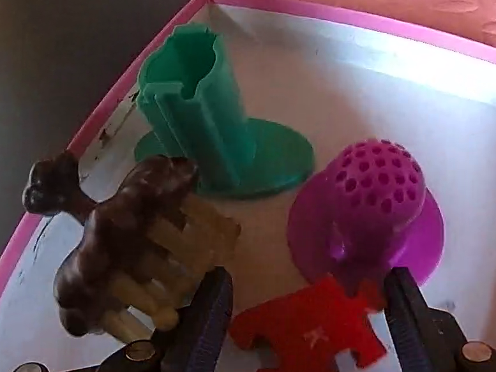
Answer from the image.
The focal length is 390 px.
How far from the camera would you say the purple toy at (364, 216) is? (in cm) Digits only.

10.2

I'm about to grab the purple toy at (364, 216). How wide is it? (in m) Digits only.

0.056

